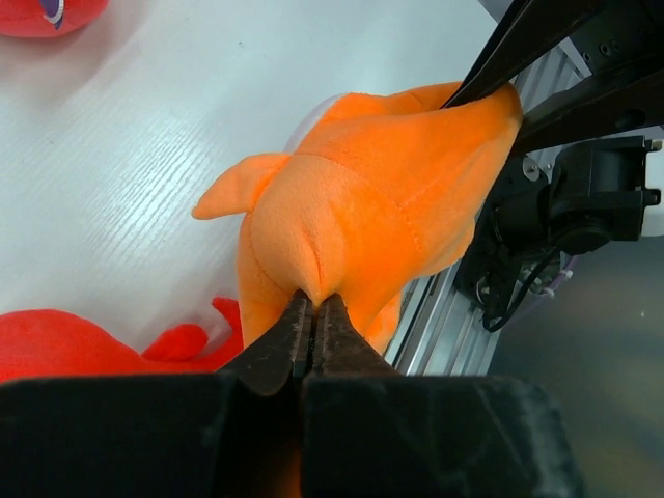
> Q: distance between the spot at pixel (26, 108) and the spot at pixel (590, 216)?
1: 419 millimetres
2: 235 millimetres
1
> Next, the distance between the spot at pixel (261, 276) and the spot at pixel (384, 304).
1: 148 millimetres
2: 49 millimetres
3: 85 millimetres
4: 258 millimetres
2
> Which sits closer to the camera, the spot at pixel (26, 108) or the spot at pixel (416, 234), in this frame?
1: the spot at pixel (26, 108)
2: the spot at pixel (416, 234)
2
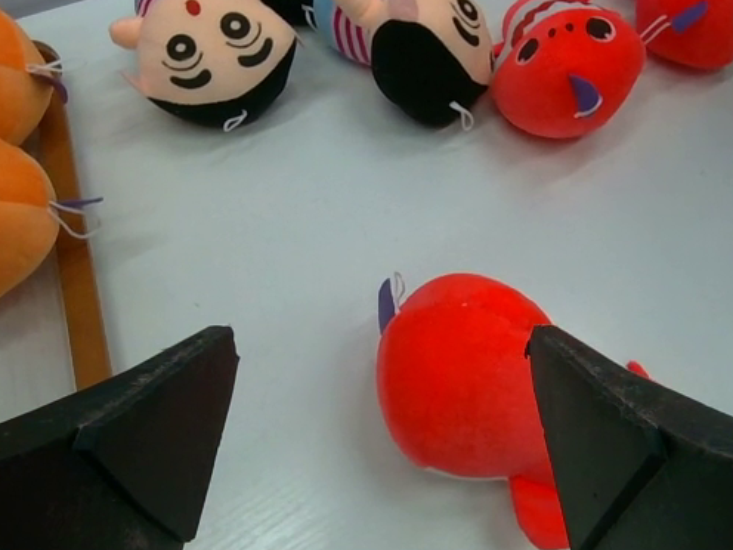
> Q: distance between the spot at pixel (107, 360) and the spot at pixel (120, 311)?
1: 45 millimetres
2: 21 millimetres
1
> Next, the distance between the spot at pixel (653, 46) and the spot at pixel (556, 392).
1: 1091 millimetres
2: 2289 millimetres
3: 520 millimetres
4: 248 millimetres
3
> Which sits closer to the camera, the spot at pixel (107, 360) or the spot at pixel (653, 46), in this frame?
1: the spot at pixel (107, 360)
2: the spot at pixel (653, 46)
1
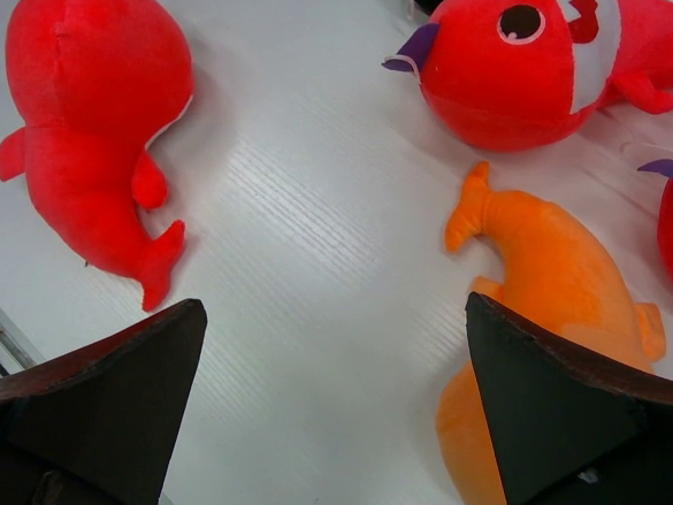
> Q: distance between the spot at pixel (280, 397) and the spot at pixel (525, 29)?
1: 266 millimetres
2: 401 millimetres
1
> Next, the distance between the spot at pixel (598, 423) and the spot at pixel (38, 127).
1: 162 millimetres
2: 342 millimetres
2
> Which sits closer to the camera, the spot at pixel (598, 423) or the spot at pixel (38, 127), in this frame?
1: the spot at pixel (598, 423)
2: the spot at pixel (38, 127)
1
